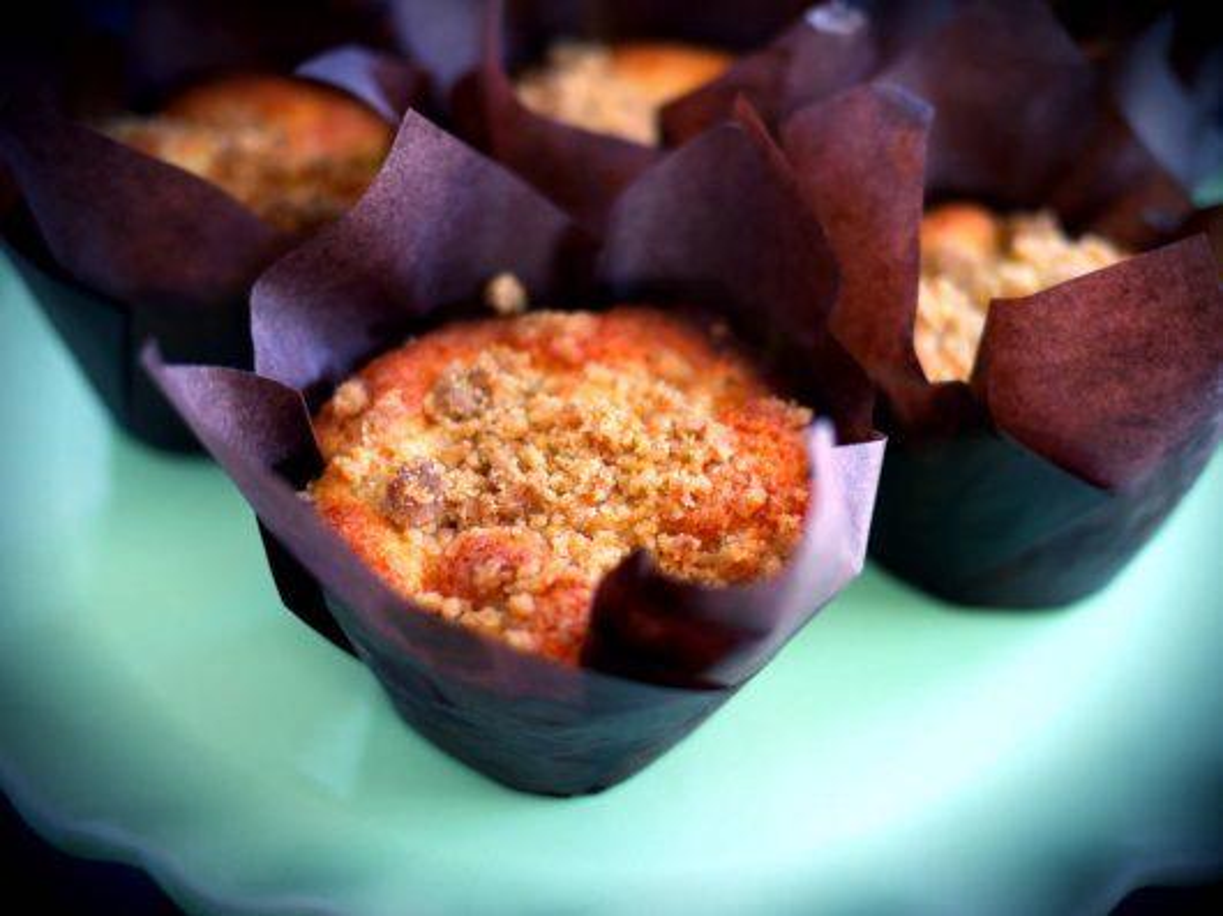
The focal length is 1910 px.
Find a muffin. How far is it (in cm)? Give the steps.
Location: (559, 467)
Opposite edges: (310, 485), (804, 453)
Apparent size = sqrt((804 - 310)^2 + (485 - 453)^2) = 495 px
Physical size ≈ 6.8 cm
Distance from the camera = focal length * physical size / apparent size = 1910 * 6.8 / 495 = 26.2 cm
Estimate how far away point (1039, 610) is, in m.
0.302
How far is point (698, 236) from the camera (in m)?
0.287
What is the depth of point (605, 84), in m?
0.343
